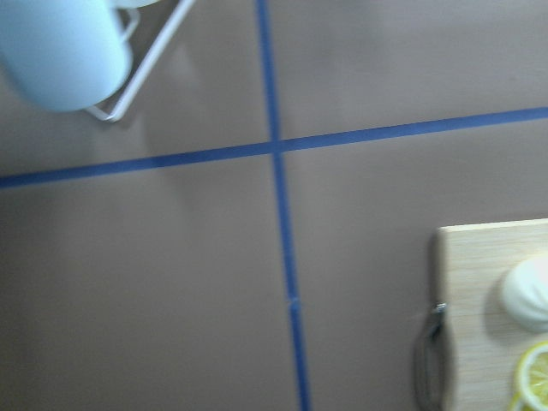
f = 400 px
How far is the point at [324, 116] from me, looking through this camera?

340 mm

What's the z-distance of the point at [335, 324] from the camera?

348 mm

how far is it the point at [418, 16] to the point at [147, 360]

376 mm

I'd like the distance from the camera to the point at [132, 197].

344 mm

Find the distance between the point at [418, 16] and the camera.

336 mm

Give me the depth of the point at [147, 360].

350 mm

